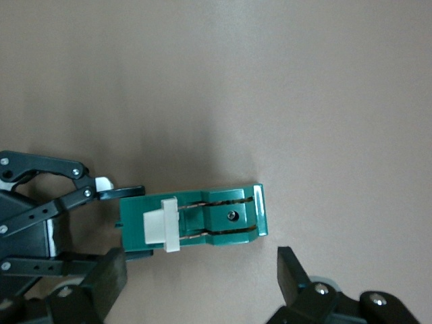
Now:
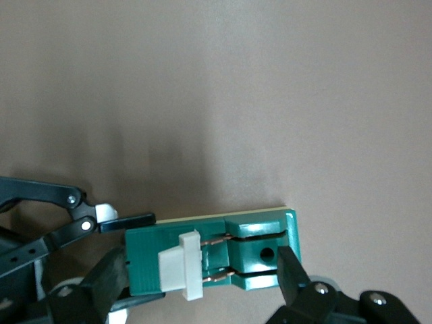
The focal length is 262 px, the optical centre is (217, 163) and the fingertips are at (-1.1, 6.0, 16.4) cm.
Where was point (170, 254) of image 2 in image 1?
[153, 214]
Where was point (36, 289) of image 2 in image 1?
[48, 241]
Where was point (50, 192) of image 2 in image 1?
[58, 166]
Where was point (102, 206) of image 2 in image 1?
[101, 179]
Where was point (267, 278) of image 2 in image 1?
[233, 236]
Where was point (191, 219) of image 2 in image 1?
[175, 192]
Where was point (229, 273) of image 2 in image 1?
[203, 233]
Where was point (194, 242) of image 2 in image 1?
[172, 205]
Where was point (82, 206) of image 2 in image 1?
[84, 178]
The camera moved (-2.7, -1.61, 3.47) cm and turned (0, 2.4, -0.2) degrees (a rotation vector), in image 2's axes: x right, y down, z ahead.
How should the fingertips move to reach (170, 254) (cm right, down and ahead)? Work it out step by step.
Match in image 1: (153, 214)
Lens distortion: small
Without the rotation = (153, 214) rotated by (0, -2.4, 0.2) degrees = (141, 214)
Disparity in y = 214 − 254 = -40 px
Pixels from centre = 214 − 163 = 51 px
Depth = (focal length × move down − pixels from centre × move ahead) ÷ disparity = (262 × (-1.61) − 51 × 3.47) ÷ (-40) = (-421.82 − 176.97) ÷ (-40) = -598.79 ÷ (-40) = 15.0 cm
Right of the camera = (x − centre x) × depth ÷ focal length = (170 − 217) × 15.0 ÷ 262 = -2.7 cm
Down from the camera = (y − centre y) × depth ÷ focal length = (254 − 163) × 15.0 ÷ 262 = 5.2 cm
From the fingertips = (right, down, depth) − fingertips = (-2.7, 5.2, 15.0) − (-1.1, 6.0, 16.4) = (-1.6, -0.8, -1.4) cm
Between the fingers? yes
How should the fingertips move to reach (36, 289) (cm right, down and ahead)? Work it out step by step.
Match in image 1: (48, 241)
Lens distortion: small
Without the rotation = (48, 241) rotated by (0, -2.4, 0.2) degrees = (32, 243)
Disparity in y = 243 − 289 = -46 px
Pixels from centre = 243 − 163 = 80 px
Depth = (focal length × move down − pixels from centre × move ahead) ÷ disparity = (262 × (-1.61) − 80 × 3.47) ÷ (-46) = (-421.82 − 277.6) ÷ (-46) = -699.42 ÷ (-46) = 15.2 cm
Right of the camera ≈ -10.7 cm
Down from the camera ≈ 7.4 cm
From the fingertips = (right, down, depth) − fingertips = (-10.7, 7.4, 15.2) − (-1.1, 6.0, 16.4) = (-9.6, 1.4, -1.2) cm
Between the fingers? no
